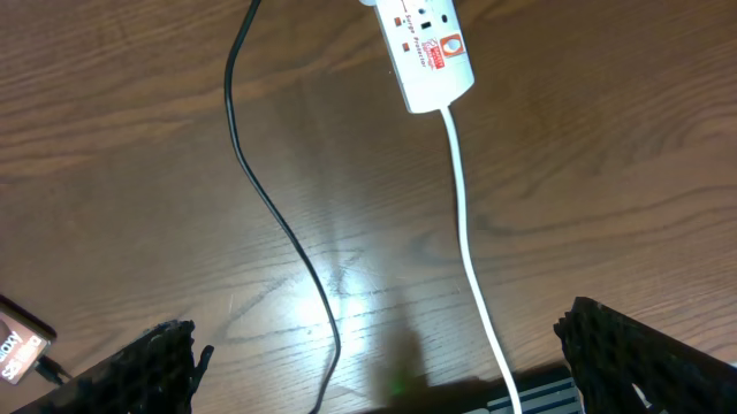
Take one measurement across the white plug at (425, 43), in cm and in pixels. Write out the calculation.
Real span ≈ 6.6 cm
Edge pixels: (392, 58), (459, 29)
Apparent span = √((459 − 392)² + (58 − 29)²) = 73 px
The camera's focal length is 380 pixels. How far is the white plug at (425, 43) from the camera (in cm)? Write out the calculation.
Depth = focal length × real span / apparent span = 380 × 6.6 / 73 = 34.4 cm
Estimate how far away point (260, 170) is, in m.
0.372
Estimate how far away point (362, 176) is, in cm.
37.7
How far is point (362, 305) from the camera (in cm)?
40.7
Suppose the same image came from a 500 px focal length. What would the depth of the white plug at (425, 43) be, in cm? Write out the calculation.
Depth = focal length × real span / apparent span = 500 × 6.6 / 73 = 45.2 cm
